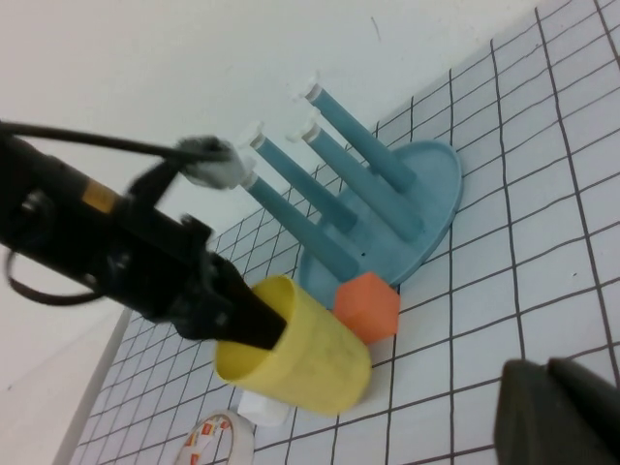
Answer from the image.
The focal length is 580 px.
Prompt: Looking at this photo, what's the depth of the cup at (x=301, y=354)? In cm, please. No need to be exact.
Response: 32

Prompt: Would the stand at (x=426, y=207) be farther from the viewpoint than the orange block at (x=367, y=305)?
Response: Yes.

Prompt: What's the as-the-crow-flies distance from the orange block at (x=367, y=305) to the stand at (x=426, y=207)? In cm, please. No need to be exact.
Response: 10

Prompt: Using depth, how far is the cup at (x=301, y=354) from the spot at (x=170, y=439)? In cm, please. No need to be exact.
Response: 25

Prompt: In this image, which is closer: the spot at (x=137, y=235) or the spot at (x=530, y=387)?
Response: spot at (x=530, y=387)

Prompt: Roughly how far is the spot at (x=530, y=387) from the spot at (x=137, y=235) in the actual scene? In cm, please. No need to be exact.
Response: 22

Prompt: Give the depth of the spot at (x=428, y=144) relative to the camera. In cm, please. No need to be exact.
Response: 48

